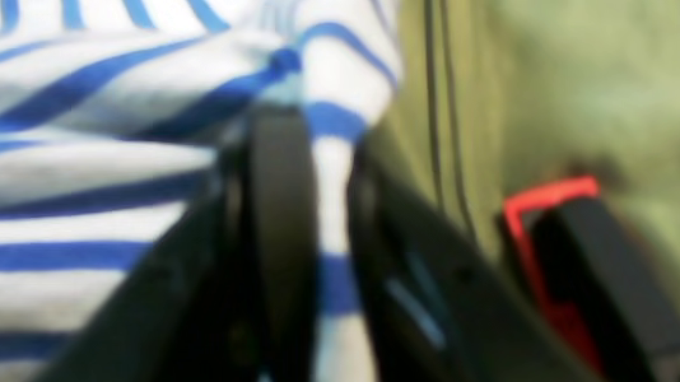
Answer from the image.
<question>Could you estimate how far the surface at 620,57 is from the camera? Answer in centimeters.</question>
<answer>That's 23.1 cm.</answer>
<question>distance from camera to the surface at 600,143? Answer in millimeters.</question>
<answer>I'd estimate 219 mm.</answer>
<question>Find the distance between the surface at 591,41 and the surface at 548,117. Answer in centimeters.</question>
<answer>Close to 3.3 cm.</answer>
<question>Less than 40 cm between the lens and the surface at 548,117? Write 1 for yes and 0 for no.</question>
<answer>1</answer>
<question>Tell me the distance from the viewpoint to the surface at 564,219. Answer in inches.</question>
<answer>It's about 7.3 in away.</answer>
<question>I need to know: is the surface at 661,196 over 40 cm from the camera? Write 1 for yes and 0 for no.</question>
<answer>0</answer>
